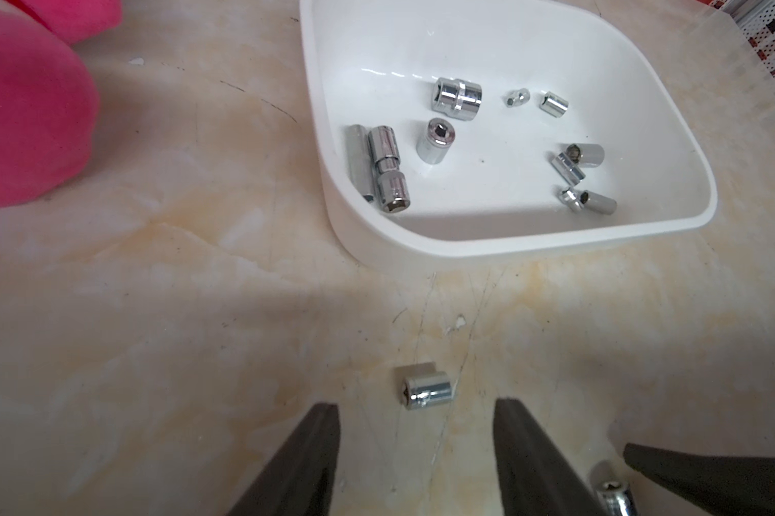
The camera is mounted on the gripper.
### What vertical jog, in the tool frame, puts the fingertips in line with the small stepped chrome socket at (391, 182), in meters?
up 0.020 m

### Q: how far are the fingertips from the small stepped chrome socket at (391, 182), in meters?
approx. 0.122 m

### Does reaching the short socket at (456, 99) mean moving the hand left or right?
right

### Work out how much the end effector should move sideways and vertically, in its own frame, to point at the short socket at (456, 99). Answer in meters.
right 0.028 m / up 0.053 m

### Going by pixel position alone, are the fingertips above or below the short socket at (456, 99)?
below

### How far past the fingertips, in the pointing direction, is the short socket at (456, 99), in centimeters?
approx. 18.1 cm

